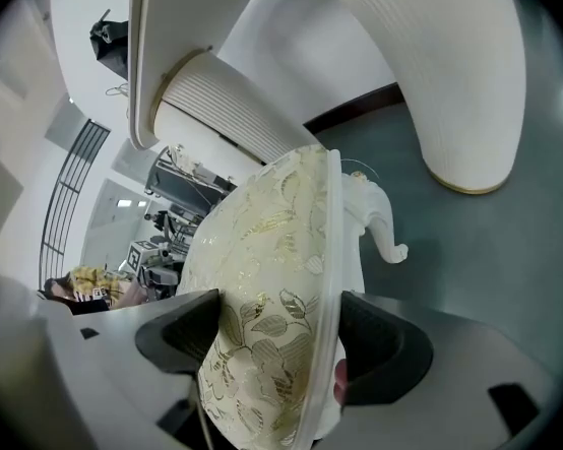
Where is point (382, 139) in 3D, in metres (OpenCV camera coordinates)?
(0.426, -0.351, 0.529)

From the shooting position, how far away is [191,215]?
8.145ft

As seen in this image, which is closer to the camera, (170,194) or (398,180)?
(398,180)

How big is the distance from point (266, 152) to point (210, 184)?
1.459m

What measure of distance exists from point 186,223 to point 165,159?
126.7 centimetres

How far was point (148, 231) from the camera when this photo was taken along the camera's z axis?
331.3 cm

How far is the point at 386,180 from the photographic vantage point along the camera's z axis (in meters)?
0.477

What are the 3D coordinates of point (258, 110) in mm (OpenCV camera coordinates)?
(-75, -388, 443)

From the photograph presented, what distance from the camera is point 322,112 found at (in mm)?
740

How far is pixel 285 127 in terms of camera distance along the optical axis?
0.511 m

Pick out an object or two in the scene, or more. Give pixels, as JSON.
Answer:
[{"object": "cushion", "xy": [266, 266]}]

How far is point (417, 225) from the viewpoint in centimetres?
36.3

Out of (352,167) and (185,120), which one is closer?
(185,120)

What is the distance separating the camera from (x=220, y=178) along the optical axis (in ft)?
6.293

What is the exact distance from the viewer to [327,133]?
818 millimetres

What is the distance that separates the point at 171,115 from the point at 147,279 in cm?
47.9

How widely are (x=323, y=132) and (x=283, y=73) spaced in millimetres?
417

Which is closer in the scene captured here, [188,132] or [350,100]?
[188,132]
